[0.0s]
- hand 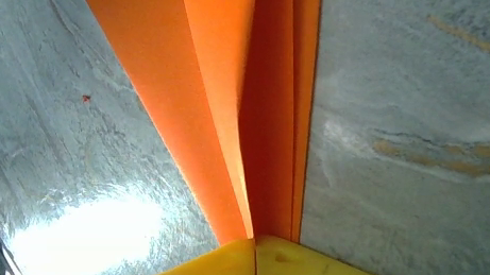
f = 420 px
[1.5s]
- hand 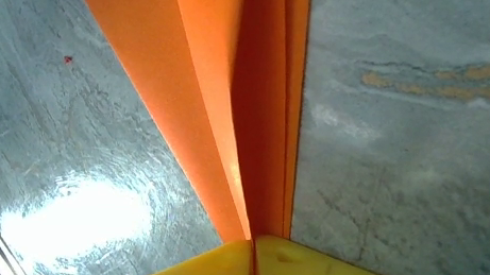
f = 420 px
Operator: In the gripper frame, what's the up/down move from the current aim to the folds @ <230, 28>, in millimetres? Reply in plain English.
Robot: Offset is 50mm up.
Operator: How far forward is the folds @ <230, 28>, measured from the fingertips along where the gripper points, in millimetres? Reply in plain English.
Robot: 11mm from the fingertips.
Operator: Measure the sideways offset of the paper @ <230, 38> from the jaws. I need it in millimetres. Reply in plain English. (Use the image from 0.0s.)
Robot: 6mm left to line up with the paper @ <230, 38>.
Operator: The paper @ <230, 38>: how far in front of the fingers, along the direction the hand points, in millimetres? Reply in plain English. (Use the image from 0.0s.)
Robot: Something like 13mm.
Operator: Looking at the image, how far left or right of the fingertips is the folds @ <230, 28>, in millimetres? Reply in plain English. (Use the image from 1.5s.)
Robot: Just about 5mm left.
